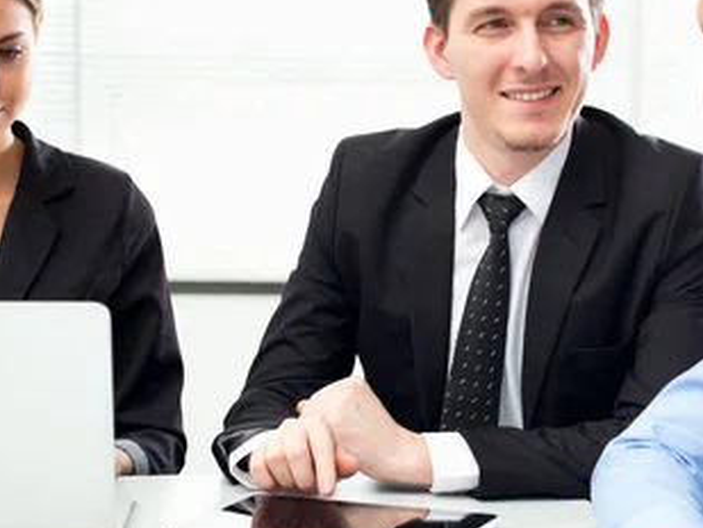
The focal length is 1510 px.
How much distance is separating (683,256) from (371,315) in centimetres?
52

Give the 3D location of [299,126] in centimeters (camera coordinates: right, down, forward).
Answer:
(-13, -35, 390)

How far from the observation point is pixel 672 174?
2.44m

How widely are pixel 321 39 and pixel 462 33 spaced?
1.38 m

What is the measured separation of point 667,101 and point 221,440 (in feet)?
6.81

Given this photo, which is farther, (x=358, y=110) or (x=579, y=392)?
(x=358, y=110)

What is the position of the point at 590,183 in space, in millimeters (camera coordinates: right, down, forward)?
(391, -132, 2449)

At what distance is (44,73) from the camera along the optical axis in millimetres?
3909

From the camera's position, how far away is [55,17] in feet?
12.8

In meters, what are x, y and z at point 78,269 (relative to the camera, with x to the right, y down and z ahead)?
(-0.47, 0.01, 2.68)

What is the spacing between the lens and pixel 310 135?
12.8 feet

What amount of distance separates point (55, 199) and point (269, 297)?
1298mm

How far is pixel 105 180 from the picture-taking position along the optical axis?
2784mm

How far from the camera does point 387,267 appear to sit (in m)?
2.50

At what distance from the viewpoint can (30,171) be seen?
2.72 m

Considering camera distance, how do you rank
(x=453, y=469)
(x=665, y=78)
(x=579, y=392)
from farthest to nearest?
(x=665, y=78) > (x=579, y=392) > (x=453, y=469)

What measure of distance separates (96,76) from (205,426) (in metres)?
0.95

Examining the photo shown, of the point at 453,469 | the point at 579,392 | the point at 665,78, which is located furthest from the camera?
the point at 665,78

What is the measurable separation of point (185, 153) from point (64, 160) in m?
1.14

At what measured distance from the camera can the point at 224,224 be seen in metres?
3.93

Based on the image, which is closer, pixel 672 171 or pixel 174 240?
pixel 672 171

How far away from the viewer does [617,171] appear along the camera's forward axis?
248 centimetres

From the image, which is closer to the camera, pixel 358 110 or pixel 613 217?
pixel 613 217
